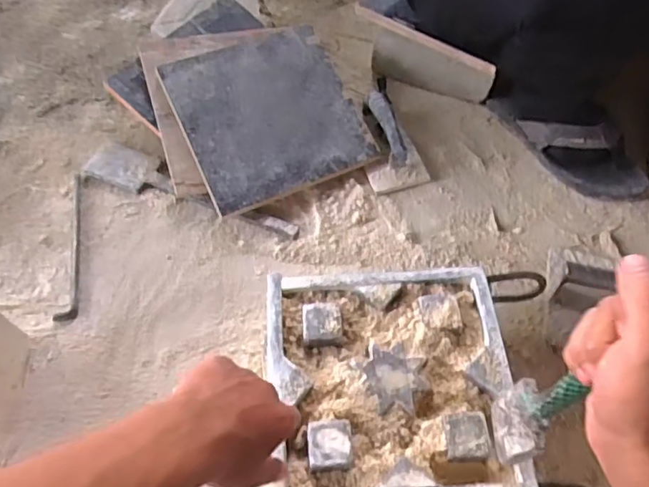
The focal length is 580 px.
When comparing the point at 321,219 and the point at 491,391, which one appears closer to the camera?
the point at 491,391

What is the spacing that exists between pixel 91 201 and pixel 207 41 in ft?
0.97

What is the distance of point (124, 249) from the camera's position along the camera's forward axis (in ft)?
2.57

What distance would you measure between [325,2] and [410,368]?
2.646ft

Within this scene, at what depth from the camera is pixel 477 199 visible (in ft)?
2.70

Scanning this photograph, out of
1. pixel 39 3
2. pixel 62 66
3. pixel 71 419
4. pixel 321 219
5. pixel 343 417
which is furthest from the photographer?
pixel 39 3

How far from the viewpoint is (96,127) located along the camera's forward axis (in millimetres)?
905

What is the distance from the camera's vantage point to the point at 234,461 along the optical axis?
1.234ft

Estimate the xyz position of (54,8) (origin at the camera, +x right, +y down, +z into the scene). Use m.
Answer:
(-0.508, -0.441, 1.096)

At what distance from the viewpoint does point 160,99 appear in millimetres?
831

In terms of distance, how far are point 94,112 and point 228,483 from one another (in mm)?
717

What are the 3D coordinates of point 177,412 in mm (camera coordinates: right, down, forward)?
(-84, 97, 334)

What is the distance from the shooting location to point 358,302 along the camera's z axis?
0.59 metres

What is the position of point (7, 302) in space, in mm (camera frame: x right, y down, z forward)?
(-406, 76, 748)

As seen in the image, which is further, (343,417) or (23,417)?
(23,417)

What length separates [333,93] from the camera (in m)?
0.86

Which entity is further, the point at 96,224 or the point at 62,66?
the point at 62,66

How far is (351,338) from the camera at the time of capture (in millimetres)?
581

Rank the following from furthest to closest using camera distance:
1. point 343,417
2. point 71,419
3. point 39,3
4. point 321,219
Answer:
point 39,3 → point 321,219 → point 71,419 → point 343,417

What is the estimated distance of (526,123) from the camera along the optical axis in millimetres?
855

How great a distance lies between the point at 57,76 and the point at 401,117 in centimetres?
57.3

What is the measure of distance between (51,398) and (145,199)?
293 mm

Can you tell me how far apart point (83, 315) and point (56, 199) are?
0.20m
